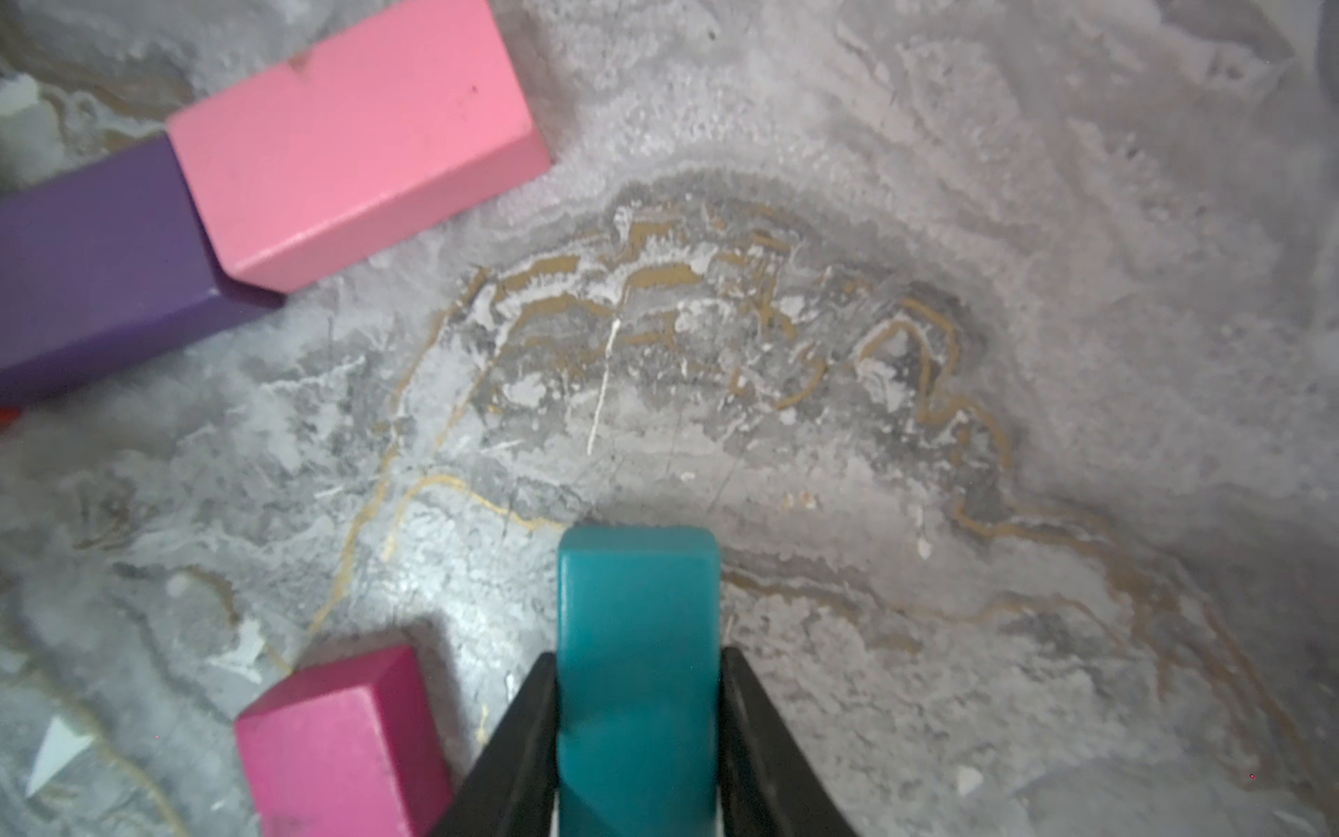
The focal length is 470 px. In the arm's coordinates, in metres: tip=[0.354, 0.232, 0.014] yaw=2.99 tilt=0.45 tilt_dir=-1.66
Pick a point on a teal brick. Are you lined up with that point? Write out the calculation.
Teal brick: pixel (637, 615)
Going straight down, the gripper lands at: (646, 680)
Offset right in the picture ~ -0.001 m
Offset up in the picture ~ 0.018 m
Picture right, in the arm's axes = (cos(yaw), sin(yaw)) = (cos(2.99), sin(2.99)) = (-0.989, 0.151)
Picture up, in the arm's axes = (-sin(yaw), cos(yaw)) = (-0.151, -0.989)
Move = offset right * picture right + offset up * picture up = -0.001 * (-0.989, 0.151) + 0.018 * (-0.151, -0.989) = (-0.002, -0.018) m
New position = tip + move = (0.354, 0.232) + (-0.002, -0.018) = (0.352, 0.214) m
Distance to move = sqrt((-0.002)**2 + (-0.018)**2) = 0.018 m
Lined up (within 0.02 m)? 0.018 < 0.02, so yes
